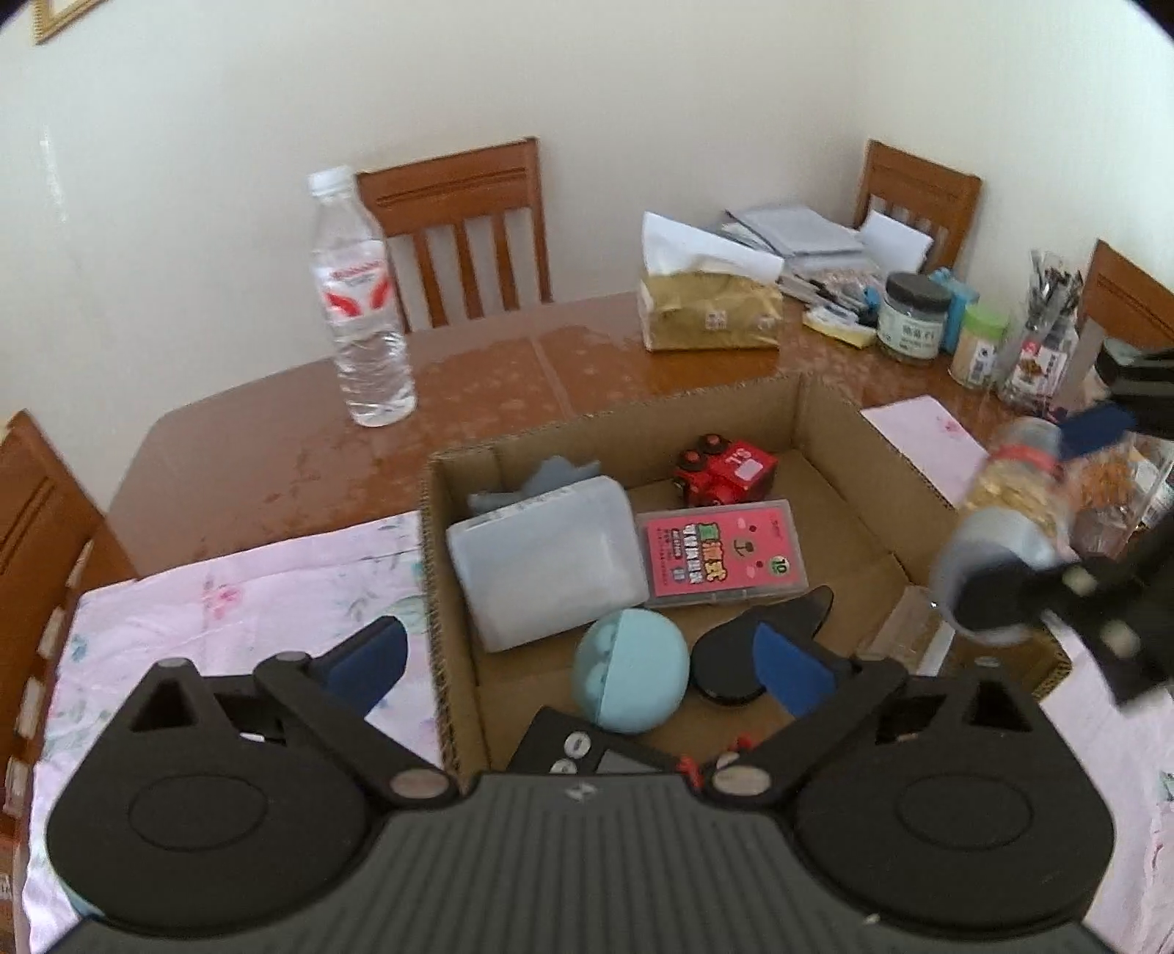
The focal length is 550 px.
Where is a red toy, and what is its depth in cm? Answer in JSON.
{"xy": [727, 470], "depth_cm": 30.8}
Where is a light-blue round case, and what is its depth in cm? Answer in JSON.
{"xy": [632, 672], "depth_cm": 22.2}
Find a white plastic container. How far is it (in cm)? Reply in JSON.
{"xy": [544, 566], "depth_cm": 24.5}
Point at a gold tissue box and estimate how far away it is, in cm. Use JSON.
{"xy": [709, 312], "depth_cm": 46.7}
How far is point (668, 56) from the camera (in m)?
0.917
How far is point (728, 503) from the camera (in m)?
0.298
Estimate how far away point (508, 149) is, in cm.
95.2
